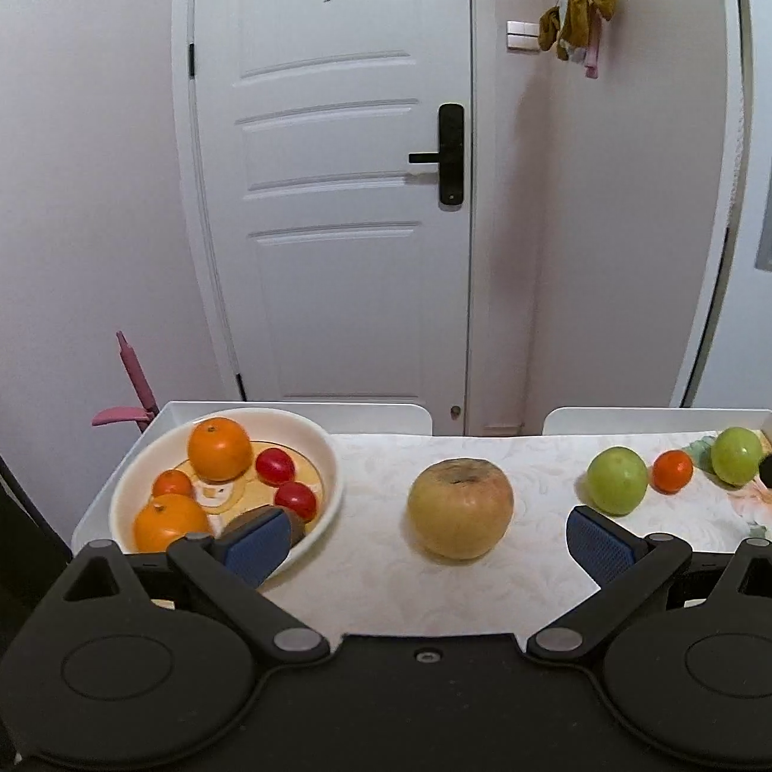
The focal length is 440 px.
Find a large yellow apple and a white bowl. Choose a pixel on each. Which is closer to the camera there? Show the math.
Large yellow apple: pixel (460, 508), depth ≈ 27.9 cm
White bowl: pixel (321, 452), depth ≈ 37.3 cm
Depths: 27.9 < 37.3
Closer to the camera: large yellow apple
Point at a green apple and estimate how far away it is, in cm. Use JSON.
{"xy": [617, 478], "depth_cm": 32.1}
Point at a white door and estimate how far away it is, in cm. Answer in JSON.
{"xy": [340, 207], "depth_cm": 110.1}
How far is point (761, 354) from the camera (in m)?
0.437
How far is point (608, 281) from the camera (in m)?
0.677
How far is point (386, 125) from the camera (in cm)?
96.8
